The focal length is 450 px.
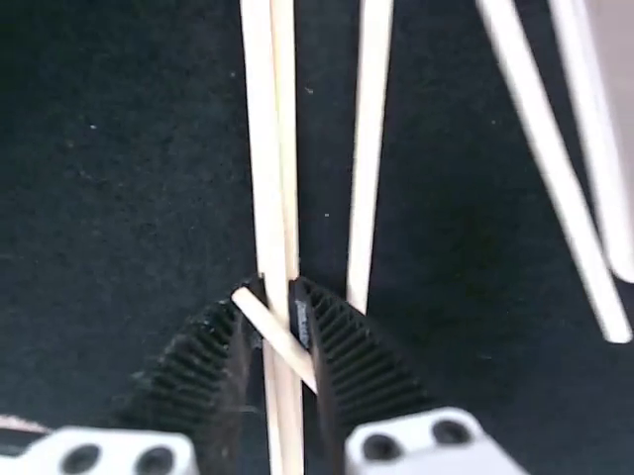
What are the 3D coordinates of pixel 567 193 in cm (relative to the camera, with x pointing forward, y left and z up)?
(12.9, -7.3, 1.0)

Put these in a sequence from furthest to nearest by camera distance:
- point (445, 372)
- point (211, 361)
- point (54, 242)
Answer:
point (445, 372)
point (54, 242)
point (211, 361)

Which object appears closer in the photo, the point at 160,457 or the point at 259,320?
the point at 160,457

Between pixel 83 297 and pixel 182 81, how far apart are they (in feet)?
0.218

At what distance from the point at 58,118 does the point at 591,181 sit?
5.56 inches

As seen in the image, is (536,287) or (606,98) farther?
(536,287)

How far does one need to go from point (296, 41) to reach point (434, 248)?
70 millimetres

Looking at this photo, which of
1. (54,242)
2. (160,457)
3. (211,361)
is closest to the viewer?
(160,457)

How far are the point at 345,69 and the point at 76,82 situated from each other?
0.063 metres

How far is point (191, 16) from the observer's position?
0.102 metres

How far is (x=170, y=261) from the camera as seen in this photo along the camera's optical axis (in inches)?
4.92

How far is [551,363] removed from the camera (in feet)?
0.517

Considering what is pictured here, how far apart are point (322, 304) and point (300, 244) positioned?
1.9cm

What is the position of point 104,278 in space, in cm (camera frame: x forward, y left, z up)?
(12.5, 5.7, -1.3)

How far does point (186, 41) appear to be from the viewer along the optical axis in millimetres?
104

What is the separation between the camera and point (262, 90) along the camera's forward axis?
0.358 ft

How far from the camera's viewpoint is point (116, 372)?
13.8cm

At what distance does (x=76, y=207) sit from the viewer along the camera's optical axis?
11.7 cm

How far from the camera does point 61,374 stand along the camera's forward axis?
13.6 cm

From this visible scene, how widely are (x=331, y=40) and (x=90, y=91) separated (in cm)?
5.8

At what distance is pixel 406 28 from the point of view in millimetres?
108

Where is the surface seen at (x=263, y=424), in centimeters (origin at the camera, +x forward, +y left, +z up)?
(14.7, 1.6, -6.3)

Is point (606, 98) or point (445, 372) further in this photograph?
point (445, 372)
